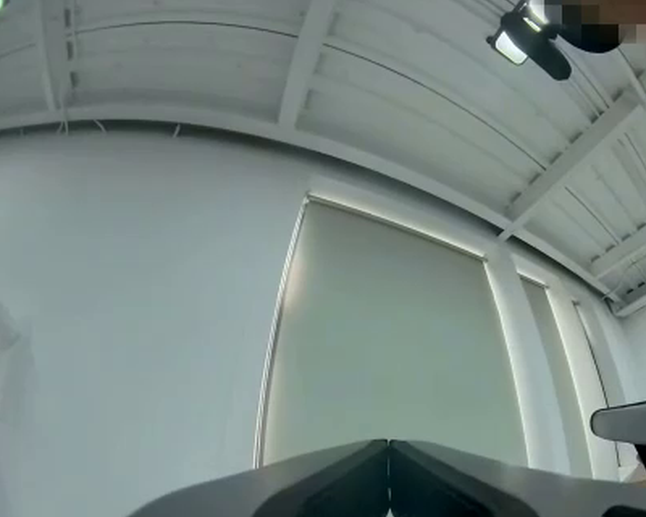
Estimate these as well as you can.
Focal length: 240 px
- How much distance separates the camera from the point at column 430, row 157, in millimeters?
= 1673
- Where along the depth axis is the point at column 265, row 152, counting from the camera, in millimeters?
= 1663
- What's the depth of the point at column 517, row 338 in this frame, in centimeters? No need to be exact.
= 126
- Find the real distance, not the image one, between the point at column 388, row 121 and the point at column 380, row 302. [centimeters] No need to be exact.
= 120
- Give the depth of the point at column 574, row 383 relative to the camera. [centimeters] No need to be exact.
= 120
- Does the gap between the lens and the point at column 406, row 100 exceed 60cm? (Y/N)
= Y.
